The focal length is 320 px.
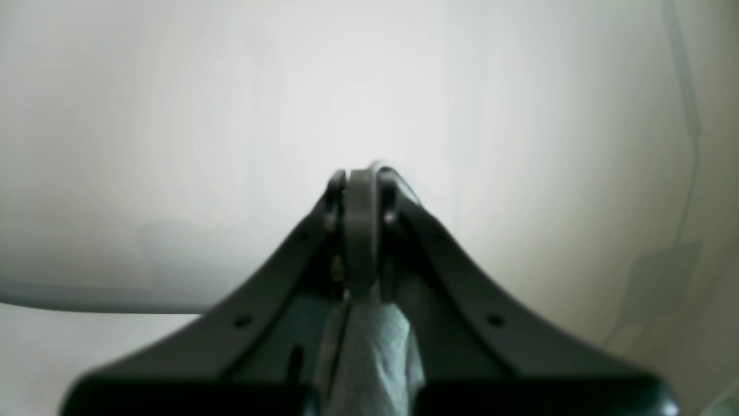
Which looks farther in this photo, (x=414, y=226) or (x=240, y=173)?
(x=240, y=173)

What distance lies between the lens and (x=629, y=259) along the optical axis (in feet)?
2.664

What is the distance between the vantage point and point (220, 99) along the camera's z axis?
533 mm

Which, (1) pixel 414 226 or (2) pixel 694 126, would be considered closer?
(1) pixel 414 226

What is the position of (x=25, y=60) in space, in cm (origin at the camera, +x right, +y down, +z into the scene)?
(-53.1, -22.7, 47.6)

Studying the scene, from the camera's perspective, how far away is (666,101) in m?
0.622

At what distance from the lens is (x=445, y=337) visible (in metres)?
0.068

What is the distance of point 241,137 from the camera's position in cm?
56.4

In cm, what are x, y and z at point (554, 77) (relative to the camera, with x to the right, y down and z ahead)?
(33.6, -23.9, 57.4)

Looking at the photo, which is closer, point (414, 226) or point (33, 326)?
point (414, 226)

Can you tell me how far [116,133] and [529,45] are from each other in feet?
2.377

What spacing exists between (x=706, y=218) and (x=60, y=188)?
142.1 centimetres

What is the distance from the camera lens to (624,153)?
665 mm

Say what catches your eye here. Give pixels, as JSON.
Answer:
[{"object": "t-shirt", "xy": [369, 353]}]

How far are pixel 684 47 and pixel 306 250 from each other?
84.0 cm

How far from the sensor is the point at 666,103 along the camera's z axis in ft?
2.046

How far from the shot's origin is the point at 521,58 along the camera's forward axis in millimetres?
552

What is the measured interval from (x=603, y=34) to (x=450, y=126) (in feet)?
0.995
